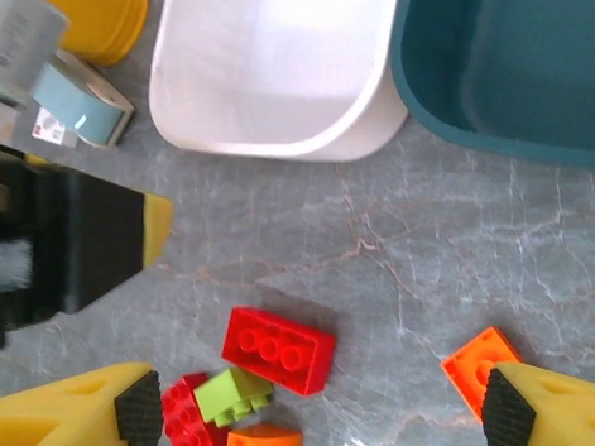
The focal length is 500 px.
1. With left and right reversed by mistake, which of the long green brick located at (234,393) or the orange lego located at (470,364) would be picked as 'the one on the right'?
the long green brick
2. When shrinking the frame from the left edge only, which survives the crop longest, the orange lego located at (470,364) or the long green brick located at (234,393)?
the orange lego
